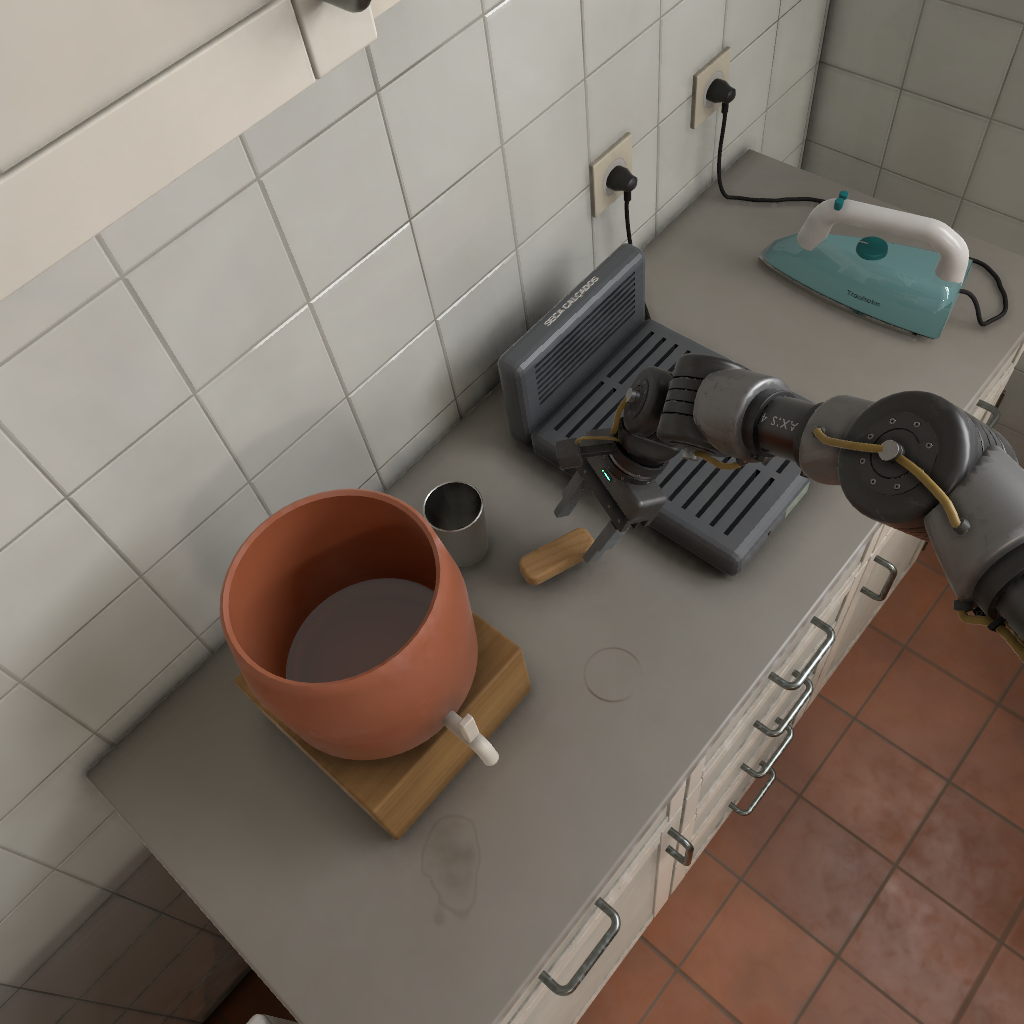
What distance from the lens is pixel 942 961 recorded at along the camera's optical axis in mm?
1601

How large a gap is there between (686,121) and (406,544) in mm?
802

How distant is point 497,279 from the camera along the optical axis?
116.9 cm

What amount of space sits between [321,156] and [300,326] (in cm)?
17.2

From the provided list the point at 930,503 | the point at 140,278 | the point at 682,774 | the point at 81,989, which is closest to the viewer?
the point at 930,503

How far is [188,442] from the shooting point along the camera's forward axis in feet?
2.99

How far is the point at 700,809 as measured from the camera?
1.31 meters

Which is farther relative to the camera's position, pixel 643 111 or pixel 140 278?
pixel 643 111

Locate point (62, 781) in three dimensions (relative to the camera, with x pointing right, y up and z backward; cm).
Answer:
(-50.6, -30.3, -103.3)

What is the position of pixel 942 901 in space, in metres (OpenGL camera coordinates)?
(0.775, -0.701, -1.651)

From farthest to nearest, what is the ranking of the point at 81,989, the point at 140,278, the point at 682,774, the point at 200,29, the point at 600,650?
1. the point at 81,989
2. the point at 600,650
3. the point at 682,774
4. the point at 140,278
5. the point at 200,29

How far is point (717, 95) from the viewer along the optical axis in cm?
130.1

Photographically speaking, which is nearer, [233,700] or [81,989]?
[233,700]

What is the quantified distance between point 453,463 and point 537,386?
6.54 inches

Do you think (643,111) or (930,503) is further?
(643,111)

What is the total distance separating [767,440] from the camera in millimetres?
783

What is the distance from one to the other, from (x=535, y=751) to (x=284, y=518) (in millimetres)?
381

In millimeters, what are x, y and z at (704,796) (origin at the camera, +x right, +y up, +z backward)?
(267, -395, -1273)

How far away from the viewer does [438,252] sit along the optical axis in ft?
3.46

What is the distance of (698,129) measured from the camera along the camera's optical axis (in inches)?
53.60

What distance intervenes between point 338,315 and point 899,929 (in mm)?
1451

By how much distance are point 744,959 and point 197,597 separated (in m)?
1.20

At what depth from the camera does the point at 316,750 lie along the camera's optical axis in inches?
36.11
